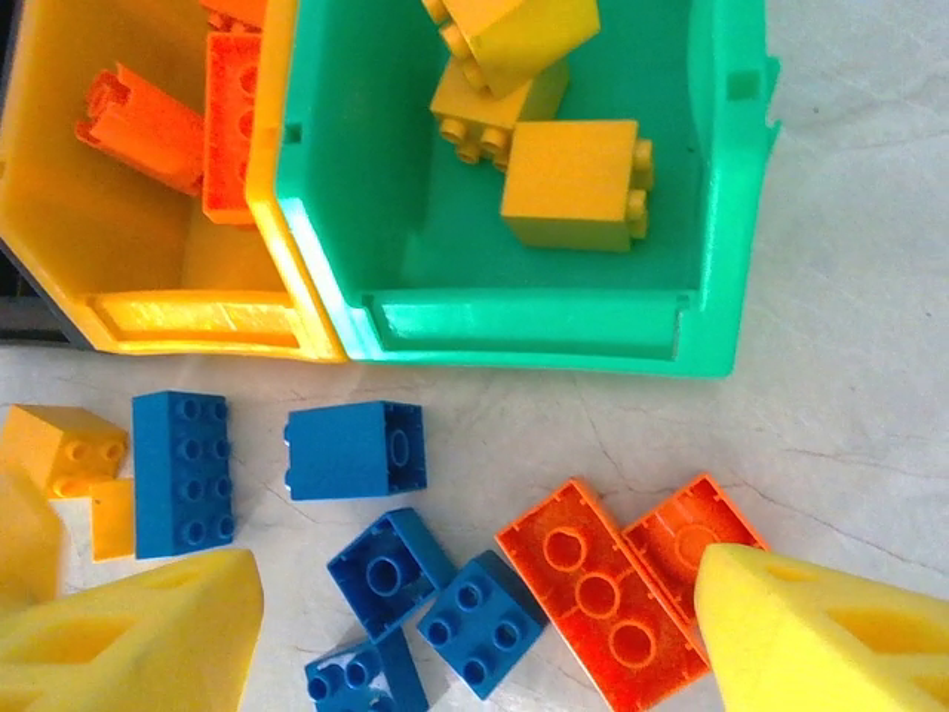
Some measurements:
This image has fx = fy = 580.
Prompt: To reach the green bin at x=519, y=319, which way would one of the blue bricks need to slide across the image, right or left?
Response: right

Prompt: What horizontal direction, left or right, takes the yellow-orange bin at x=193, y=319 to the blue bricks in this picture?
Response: right

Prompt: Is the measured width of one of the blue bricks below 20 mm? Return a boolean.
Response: false

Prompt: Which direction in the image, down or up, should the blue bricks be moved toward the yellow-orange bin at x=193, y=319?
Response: up

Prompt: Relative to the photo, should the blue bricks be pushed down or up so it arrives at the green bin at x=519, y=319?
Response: up

